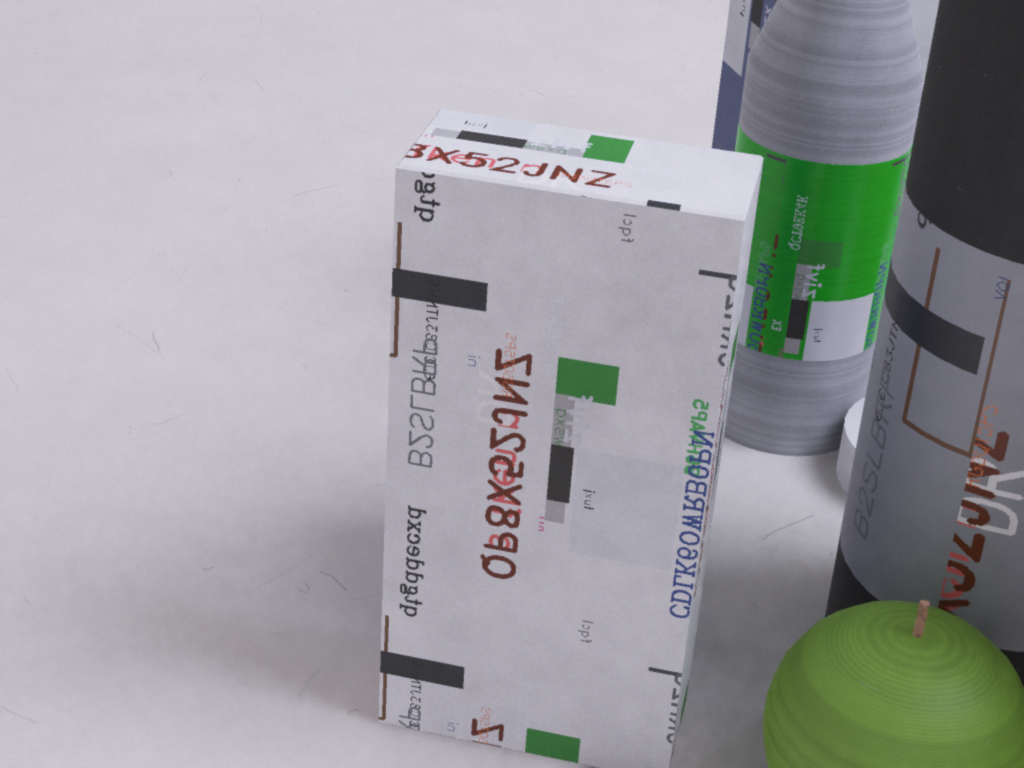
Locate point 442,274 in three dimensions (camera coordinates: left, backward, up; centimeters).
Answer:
(1.7, -43.8, 2.7)

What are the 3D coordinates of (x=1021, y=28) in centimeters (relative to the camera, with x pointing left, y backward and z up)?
(-12.0, -42.1, 8.4)

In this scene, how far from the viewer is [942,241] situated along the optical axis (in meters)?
0.458

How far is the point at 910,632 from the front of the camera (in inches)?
18.08

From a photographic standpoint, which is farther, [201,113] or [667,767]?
[201,113]

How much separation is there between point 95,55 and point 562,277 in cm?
60.2

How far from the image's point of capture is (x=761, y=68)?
0.598 metres

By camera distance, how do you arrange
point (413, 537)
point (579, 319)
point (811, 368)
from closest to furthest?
1. point (579, 319)
2. point (413, 537)
3. point (811, 368)

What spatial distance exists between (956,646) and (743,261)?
11.5cm

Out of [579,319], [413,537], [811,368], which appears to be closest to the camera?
[579,319]

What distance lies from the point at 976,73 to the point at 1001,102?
10mm

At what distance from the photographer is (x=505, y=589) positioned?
1.573 feet

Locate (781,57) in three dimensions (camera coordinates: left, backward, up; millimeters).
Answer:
(-89, -591, 108)

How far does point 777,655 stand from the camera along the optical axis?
0.552m

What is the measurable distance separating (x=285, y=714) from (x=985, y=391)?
21.6 cm

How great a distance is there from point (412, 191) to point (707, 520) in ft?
0.398

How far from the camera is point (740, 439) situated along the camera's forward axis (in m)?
0.656

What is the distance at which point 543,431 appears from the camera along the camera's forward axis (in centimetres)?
45.3

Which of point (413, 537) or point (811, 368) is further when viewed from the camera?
point (811, 368)

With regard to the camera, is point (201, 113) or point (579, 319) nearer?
point (579, 319)

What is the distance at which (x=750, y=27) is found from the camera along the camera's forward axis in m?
0.660

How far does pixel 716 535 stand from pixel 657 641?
0.134 meters

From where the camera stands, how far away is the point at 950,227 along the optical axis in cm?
45.5
